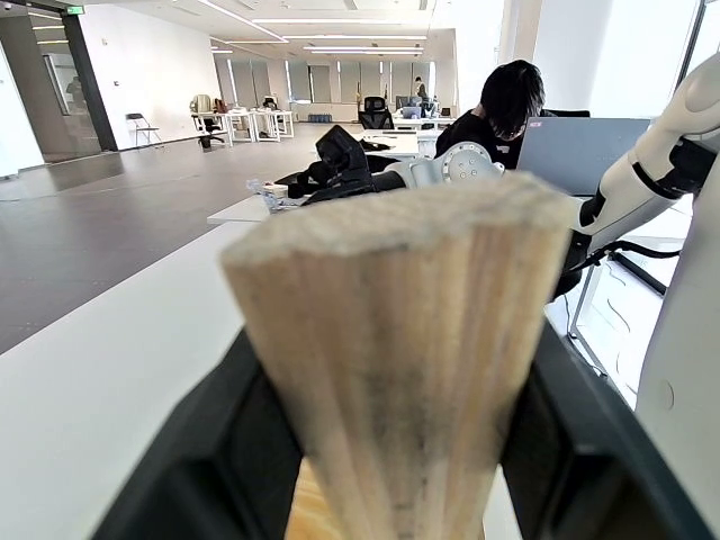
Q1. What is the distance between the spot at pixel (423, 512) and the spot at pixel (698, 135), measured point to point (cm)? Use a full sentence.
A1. distance from the spot at pixel (423, 512) to the spot at pixel (698, 135) is roughly 35.2cm

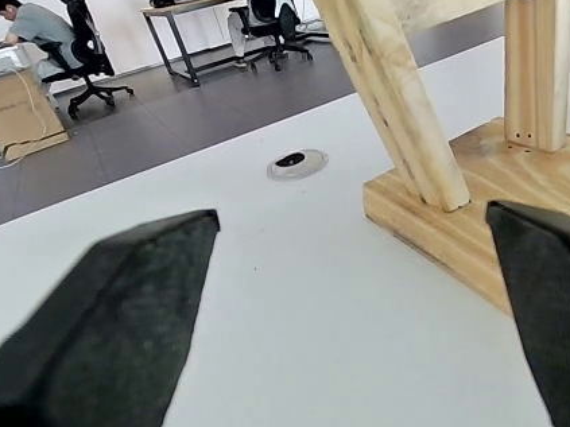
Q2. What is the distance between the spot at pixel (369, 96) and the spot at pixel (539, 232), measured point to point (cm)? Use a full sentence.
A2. distance from the spot at pixel (369, 96) to the spot at pixel (539, 232) is roughly 15.0cm

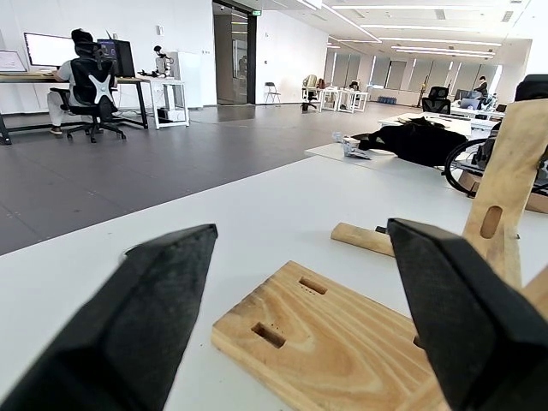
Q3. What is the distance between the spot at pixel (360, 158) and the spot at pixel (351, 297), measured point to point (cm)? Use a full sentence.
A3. distance from the spot at pixel (360, 158) to the spot at pixel (351, 297) is roughly 77.2cm

